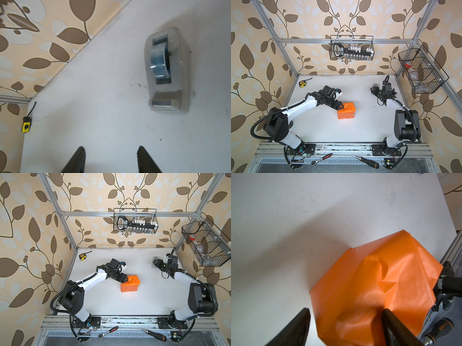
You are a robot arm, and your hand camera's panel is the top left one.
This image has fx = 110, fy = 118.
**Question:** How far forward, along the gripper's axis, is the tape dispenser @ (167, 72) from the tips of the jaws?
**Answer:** 8.7cm from the fingertips.

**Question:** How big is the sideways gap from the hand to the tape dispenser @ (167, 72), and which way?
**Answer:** 7.8cm to the right, more or less.

